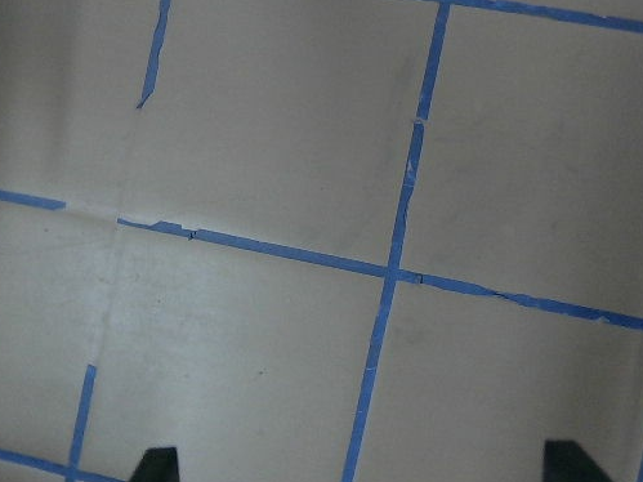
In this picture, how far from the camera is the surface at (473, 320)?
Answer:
about 51cm
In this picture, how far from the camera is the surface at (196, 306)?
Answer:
about 53cm
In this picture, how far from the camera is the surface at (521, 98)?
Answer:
about 50cm
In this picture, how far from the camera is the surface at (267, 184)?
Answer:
about 52cm
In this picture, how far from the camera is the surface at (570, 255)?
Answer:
about 50cm
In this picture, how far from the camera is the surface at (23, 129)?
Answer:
about 55cm
